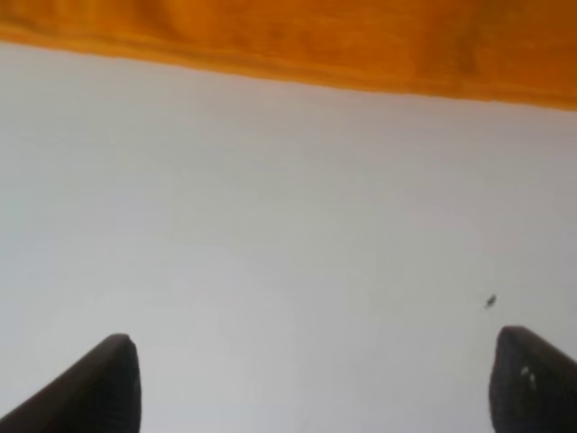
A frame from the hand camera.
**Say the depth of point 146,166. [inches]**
10.7 inches

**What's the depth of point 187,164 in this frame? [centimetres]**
26.7 centimetres

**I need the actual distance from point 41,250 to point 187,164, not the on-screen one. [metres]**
0.097 metres

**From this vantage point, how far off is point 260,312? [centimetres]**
27.4 centimetres

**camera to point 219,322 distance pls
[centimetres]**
28.0 centimetres

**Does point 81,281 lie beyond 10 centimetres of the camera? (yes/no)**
yes

